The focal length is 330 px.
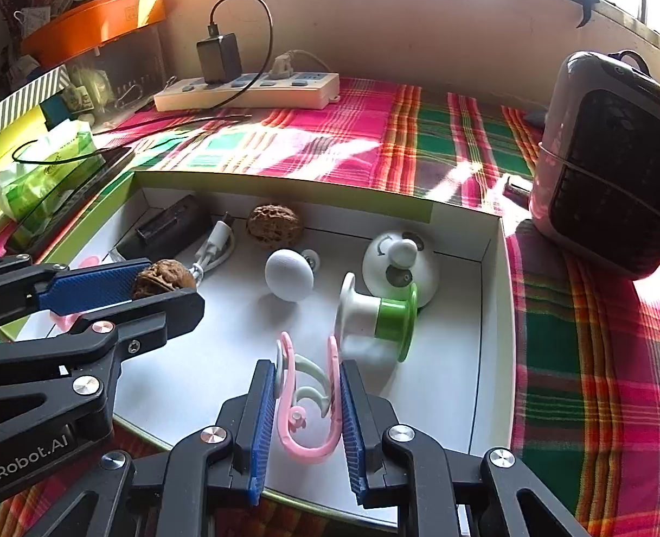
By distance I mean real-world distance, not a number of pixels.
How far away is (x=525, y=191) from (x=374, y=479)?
23.8 centimetres

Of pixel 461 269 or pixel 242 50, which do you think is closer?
pixel 461 269

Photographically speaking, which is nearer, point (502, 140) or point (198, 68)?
point (502, 140)

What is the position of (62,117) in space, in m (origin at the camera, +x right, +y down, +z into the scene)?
(-0.471, -0.286, 0.412)

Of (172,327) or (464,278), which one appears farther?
(464,278)

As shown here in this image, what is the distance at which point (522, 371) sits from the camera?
0.137 m

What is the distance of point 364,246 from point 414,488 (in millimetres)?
142

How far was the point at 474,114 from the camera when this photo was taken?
0.343 meters

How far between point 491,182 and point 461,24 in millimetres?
290

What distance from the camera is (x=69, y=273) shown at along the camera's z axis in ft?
0.347

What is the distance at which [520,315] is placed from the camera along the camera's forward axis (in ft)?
0.517

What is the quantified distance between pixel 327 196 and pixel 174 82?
1.815 feet

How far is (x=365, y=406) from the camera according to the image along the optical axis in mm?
89

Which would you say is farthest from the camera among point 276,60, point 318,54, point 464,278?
point 318,54

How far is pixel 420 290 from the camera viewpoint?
15.2 centimetres

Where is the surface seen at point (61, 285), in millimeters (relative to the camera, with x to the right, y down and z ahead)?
(-107, 5, 102)

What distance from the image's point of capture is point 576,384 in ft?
0.420

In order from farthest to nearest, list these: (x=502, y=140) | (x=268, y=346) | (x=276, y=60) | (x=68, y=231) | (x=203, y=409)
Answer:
1. (x=276, y=60)
2. (x=502, y=140)
3. (x=68, y=231)
4. (x=268, y=346)
5. (x=203, y=409)

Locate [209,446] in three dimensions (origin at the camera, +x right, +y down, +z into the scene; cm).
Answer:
(-2.9, 4.3, 6.9)

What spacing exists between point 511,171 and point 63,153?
0.449m

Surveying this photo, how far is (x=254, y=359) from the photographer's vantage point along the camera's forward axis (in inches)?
5.69

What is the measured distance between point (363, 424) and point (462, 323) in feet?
0.306

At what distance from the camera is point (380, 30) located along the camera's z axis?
1.276 feet
